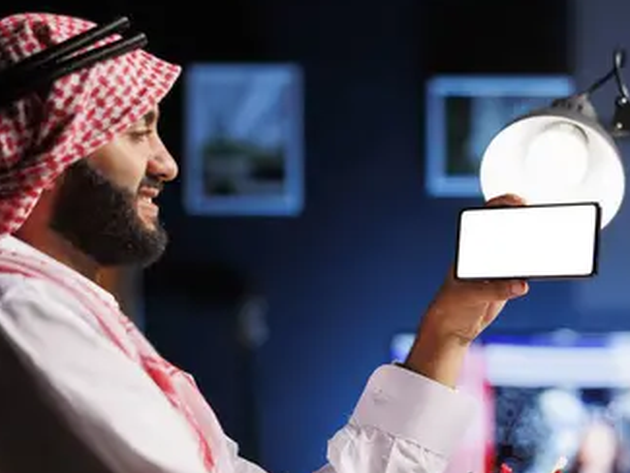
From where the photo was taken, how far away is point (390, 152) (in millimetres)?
5542

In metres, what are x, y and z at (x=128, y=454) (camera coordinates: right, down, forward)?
(-0.17, 0.20, 1.47)

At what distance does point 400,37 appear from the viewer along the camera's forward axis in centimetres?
559

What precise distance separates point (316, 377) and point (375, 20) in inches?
49.1

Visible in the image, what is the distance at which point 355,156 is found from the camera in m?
5.56

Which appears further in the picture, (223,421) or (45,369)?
(223,421)

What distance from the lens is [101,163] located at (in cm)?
204

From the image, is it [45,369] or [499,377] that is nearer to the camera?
[45,369]

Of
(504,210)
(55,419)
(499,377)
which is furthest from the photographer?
(499,377)

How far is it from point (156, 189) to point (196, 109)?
10.9ft

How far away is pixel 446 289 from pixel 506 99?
3446 mm

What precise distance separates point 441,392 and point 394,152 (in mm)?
3451

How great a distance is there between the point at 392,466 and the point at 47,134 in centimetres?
66

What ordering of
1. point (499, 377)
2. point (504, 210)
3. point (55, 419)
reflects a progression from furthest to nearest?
point (499, 377), point (504, 210), point (55, 419)

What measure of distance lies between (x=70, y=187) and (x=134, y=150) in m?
0.10

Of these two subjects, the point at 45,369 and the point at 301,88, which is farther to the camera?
the point at 301,88

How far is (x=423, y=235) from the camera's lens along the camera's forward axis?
5523 mm

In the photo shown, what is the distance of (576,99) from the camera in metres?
2.22

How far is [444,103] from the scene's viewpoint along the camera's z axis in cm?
553

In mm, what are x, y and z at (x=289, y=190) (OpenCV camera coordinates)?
(-86, -156, 5522)

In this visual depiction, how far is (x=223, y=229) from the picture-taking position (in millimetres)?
5488

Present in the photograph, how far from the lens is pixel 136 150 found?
2081 millimetres

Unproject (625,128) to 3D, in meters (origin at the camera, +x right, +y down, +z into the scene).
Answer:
(0.44, -0.15, 2.29)
